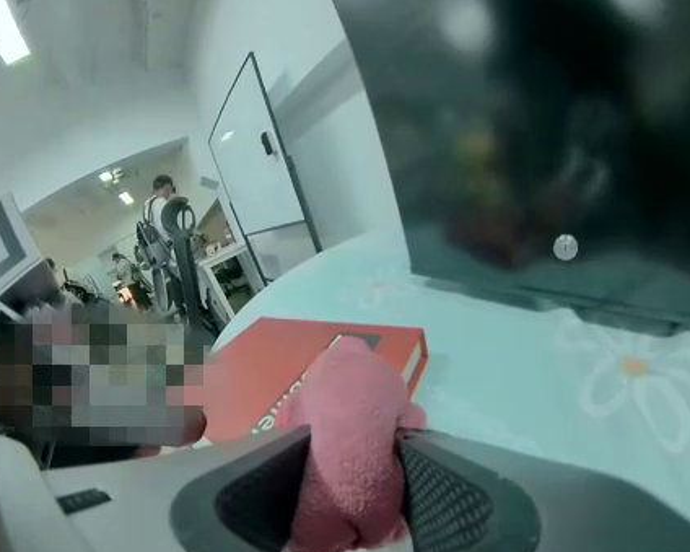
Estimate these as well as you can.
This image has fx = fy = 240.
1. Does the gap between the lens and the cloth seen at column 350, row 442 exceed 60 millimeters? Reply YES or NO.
YES
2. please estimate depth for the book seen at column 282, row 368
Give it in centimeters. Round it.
~22 centimeters
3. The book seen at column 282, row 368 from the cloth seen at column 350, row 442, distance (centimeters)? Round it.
~15 centimeters
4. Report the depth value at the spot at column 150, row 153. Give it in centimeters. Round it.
~229 centimeters
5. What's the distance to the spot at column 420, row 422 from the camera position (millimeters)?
~102 millimeters
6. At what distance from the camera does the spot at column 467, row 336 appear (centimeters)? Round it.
~23 centimeters
